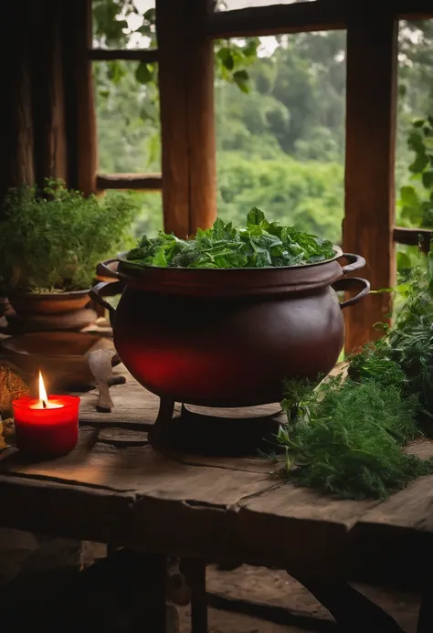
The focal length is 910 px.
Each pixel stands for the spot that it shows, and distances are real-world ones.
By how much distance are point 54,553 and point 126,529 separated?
1469 millimetres

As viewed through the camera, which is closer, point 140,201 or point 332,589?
point 332,589

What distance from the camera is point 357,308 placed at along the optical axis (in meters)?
3.54

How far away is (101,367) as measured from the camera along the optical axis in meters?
2.78

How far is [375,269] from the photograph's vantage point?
3482mm

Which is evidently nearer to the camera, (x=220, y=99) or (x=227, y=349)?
(x=227, y=349)

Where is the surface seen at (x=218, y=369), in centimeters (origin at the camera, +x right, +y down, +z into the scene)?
(1, 13, 220)

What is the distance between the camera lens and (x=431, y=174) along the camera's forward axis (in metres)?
3.73

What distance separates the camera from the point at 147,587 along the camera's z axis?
8.29ft

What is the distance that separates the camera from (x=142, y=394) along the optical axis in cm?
293

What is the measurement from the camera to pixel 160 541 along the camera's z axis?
6.81 feet

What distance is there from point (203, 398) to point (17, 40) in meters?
2.22

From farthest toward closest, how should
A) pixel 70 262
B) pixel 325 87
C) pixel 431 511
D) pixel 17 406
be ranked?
pixel 325 87, pixel 70 262, pixel 17 406, pixel 431 511

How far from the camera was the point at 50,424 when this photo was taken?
2309mm

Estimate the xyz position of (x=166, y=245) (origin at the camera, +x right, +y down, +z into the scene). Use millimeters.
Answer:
(-130, -186, 2365)

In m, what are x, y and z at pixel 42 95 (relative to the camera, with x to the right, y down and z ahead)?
(-0.76, -0.97, 3.96)

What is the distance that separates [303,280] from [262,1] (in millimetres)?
1716

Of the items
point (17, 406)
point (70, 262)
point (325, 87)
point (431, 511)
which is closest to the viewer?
point (431, 511)

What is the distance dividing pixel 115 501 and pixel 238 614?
5.45 feet

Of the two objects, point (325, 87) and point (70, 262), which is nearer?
point (70, 262)

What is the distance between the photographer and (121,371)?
3.24m

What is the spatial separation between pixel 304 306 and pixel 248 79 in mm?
1999

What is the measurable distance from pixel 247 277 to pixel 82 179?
2134 millimetres
